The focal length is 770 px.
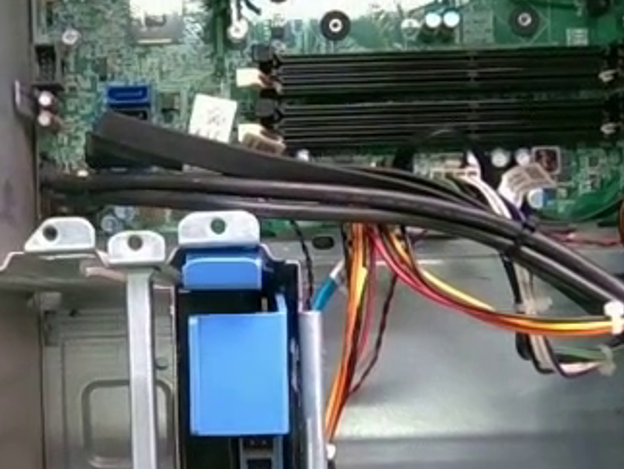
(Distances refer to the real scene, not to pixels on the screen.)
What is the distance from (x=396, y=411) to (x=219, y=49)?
165mm

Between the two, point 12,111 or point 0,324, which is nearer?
point 0,324

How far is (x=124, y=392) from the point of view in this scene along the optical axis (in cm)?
31.0

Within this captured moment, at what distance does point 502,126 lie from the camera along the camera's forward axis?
31.2 cm

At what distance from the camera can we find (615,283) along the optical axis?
24.0cm

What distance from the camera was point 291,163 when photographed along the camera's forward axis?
23.9 centimetres

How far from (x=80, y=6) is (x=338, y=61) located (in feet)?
0.344

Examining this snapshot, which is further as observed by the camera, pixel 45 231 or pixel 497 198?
pixel 497 198

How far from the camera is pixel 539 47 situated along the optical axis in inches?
12.47

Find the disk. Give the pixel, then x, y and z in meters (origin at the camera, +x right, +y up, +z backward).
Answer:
[237, 429], at (-0.016, -0.042, -0.160)

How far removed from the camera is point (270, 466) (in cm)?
16.5

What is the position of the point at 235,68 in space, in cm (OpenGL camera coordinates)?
(-3.1, 6.5, -31.2)

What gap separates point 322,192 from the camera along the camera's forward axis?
0.787 feet

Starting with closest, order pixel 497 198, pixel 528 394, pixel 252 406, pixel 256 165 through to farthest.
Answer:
pixel 252 406
pixel 256 165
pixel 497 198
pixel 528 394

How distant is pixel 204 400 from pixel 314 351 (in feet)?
0.095

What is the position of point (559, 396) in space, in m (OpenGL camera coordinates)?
(0.104, -0.068, -0.327)

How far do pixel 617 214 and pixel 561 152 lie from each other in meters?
0.033

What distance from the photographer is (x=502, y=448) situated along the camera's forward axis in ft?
1.057
